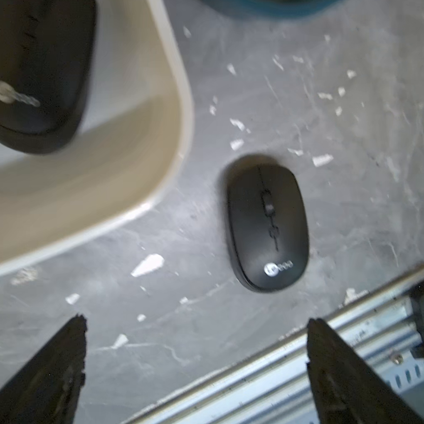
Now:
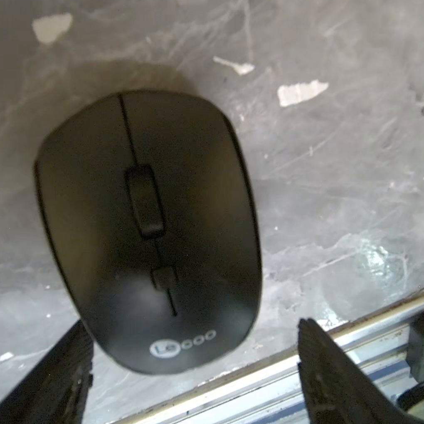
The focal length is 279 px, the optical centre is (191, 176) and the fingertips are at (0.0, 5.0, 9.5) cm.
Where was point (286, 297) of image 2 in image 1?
[327, 269]
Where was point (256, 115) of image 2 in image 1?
[304, 170]
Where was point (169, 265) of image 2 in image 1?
[275, 227]
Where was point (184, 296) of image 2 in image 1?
[281, 242]
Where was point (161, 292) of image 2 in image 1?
[272, 238]
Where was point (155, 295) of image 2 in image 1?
[270, 240]
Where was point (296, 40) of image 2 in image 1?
[318, 141]
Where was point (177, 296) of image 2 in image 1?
[278, 241]
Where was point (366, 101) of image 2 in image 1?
[350, 161]
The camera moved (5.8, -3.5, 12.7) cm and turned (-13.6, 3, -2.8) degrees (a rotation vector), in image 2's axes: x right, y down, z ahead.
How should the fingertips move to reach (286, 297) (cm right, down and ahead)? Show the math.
Match in image 1: (327, 269)
Lens distortion: small
Without the rotation = (327, 269) rotated by (13.6, -3, 2.8) degrees = (300, 204)
Disparity in y = 204 - 297 = -93 px
Pixels from centre = 204 - 176 = 28 px
Depth = (focal length * move down - pixels from centre * move ahead) / disparity = (279 * (-3.5) - 28 * 12.7) / (-93) = (-976.5 - 355.6) / (-93) = -1332.1 / (-93) = 14.3 cm
Right of the camera: about 4.8 cm
Down from the camera: about 5.8 cm
From the fingertips = (right, down, depth) - fingertips = (4.8, 5.8, 14.3) - (0.0, 5.0, 9.5) = (4.8, 0.8, 4.8) cm
Would the fingertips close on that exact spot? no
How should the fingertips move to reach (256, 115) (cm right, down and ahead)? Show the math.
Match in image 1: (304, 170)
Lens distortion: small
Without the rotation = (304, 170) rotated by (13.6, -3, 2.8) degrees = (292, 108)
Disparity in x = 292 - 256 = 36 px
Pixels from centre = 292 - 191 = 101 px
Depth = (focal length * move right - pixels from centre * move ahead) / disparity = (279 * 5.8 - 101 * 12.7) / 36 = (1618.2 - 1282.7) / 36 = 335.5 / 36 = 9.3 cm
Right of the camera: about 2.2 cm
Down from the camera: about -1.9 cm
From the fingertips = (right, down, depth) - fingertips = (2.2, -1.9, 9.3) - (0.0, 5.0, 9.5) = (2.2, -6.9, -0.2) cm
Would the fingertips close on that exact spot? no
